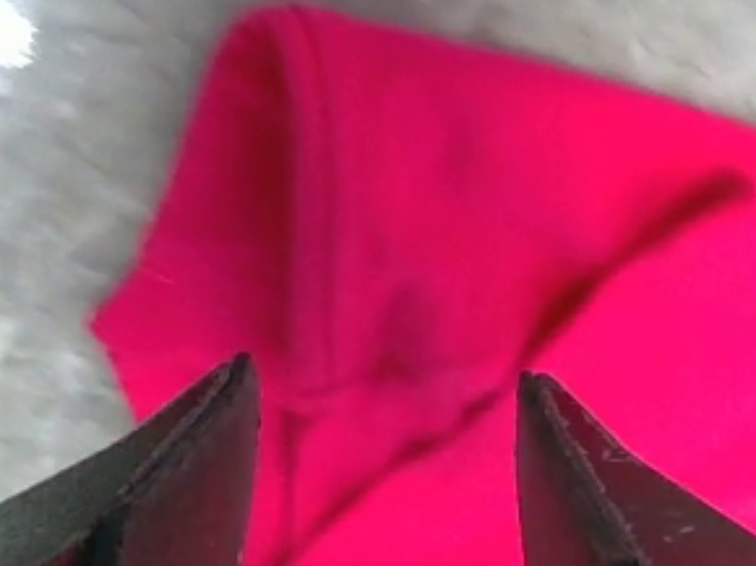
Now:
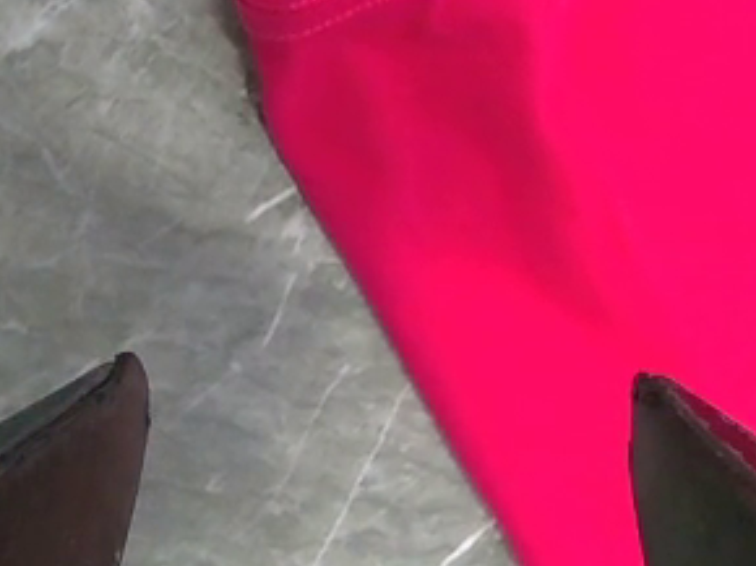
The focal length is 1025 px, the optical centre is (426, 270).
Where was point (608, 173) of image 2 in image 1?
[724, 451]
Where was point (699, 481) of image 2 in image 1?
on the gripper
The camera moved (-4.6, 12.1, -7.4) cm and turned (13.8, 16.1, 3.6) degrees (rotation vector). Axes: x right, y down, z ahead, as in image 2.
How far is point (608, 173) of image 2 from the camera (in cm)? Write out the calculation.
Match in image 1: (724, 451)
Lens distortion: small
With the camera's turn undone = (724, 451) rotated by (-13.8, -16.1, -3.6) degrees = (456, 698)
Shift in y = 698 - 173 = 525 px
Pixels from centre = 698 - 270 = 428 px
Depth = (focal length * move down - pixels from centre * move ahead) / shift = (1025 * 12.1 - 428 * (-7.4)) / 525 = (12402.5 - (-3167.2)) / 525 = 15569.7 / 525 = 29.7 cm
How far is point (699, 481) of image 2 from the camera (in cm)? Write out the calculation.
Match in image 1: it moves with the camera, so can't triangulate
Depth by eye ~ 11.2 cm
